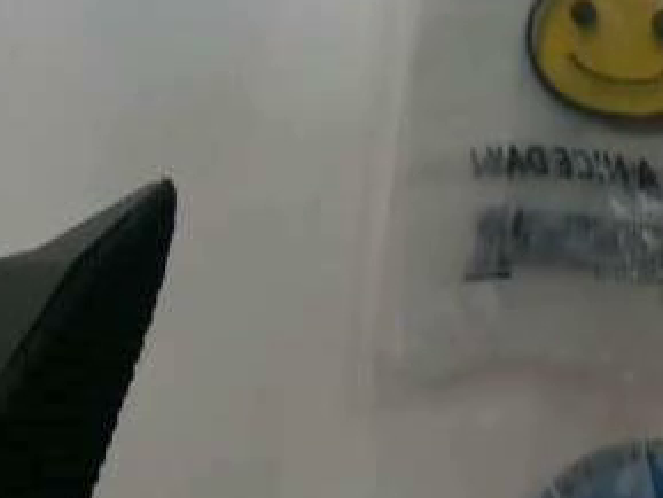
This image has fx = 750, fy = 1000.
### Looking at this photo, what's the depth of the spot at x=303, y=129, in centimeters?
It's roughly 51.0 centimeters from the lens.

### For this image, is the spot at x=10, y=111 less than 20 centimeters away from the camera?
Nope

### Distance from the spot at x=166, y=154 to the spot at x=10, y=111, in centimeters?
I get 9.7 centimeters.

